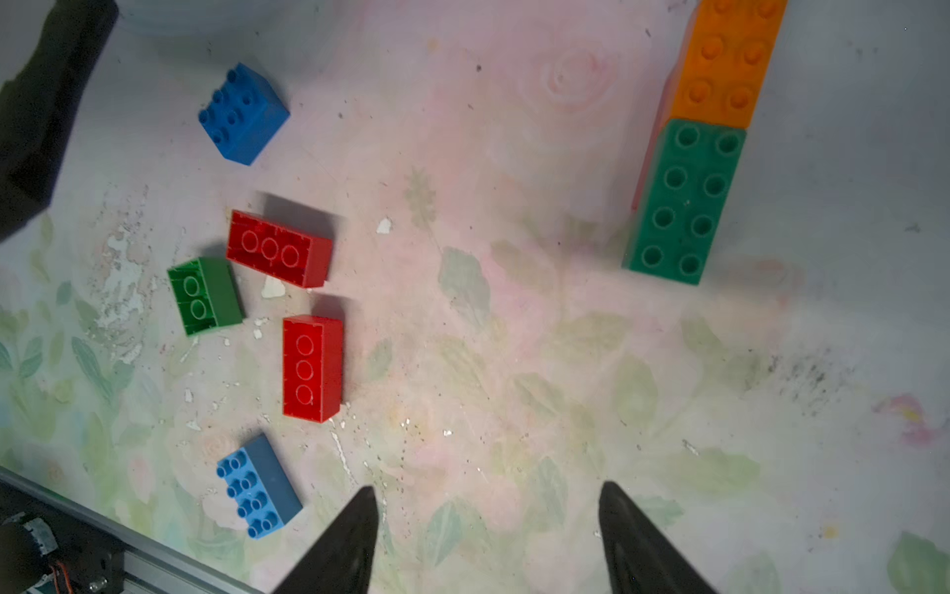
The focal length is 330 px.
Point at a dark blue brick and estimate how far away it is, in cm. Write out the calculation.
Location: (242, 118)
Edges: (216, 146), (267, 82)
Size in pixels = sqrt((267 - 216)^2 + (146 - 82)^2) = 82 px
Real size: about 5.3 cm
Depth = focal length * real size / size in pixels = 330 * 5.3 / 82 = 21.3 cm
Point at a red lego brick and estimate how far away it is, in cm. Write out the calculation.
Location: (282, 252)
Edges: (229, 236), (328, 267)
Size in pixels = sqrt((328 - 229)^2 + (267 - 236)^2) = 104 px
Real size: about 7.2 cm
Depth = focal length * real size / size in pixels = 330 * 7.2 / 104 = 22.8 cm
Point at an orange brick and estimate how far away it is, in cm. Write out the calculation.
Location: (720, 69)
Edges: (683, 48), (765, 73)
Size in pixels = sqrt((765 - 683)^2 + (73 - 48)^2) = 86 px
Real size: about 3.5 cm
Depth = focal length * real size / size in pixels = 330 * 3.5 / 86 = 13.4 cm
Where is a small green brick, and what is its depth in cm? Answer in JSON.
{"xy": [203, 283], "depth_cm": 24.2}
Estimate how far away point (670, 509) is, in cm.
20.5
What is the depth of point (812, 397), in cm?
18.2
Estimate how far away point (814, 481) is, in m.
0.186
